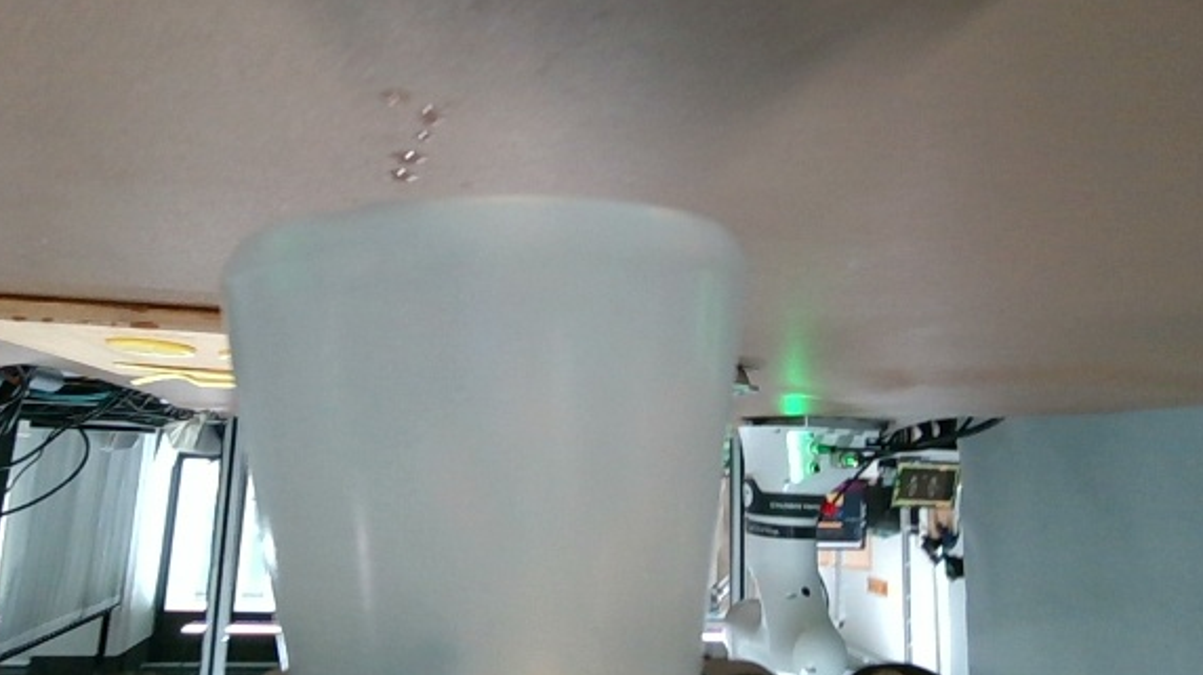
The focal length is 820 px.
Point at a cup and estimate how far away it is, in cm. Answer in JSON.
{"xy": [484, 383], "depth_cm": 10.1}
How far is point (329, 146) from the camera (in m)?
0.25
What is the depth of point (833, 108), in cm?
20.9
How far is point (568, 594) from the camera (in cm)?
10.1
